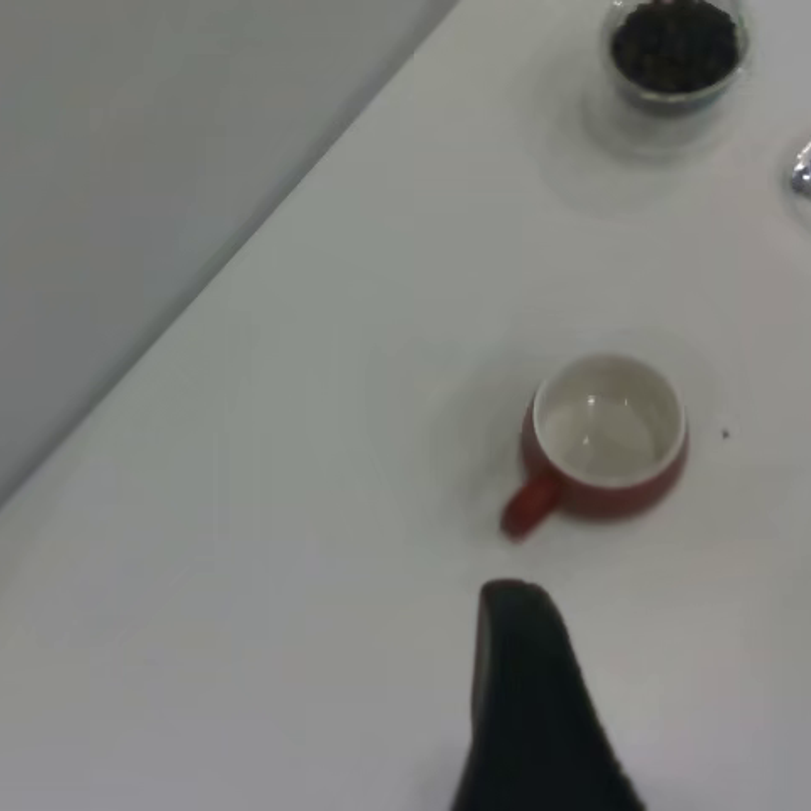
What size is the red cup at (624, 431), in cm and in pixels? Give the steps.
True size ≈ 9.0 cm
Endpoints: (524, 454), (685, 418)
Apparent size = √((685 - 524)² + (454 - 418)²) = 165 px
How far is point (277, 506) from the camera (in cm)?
68.7
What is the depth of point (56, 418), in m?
0.706
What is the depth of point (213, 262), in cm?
73.8
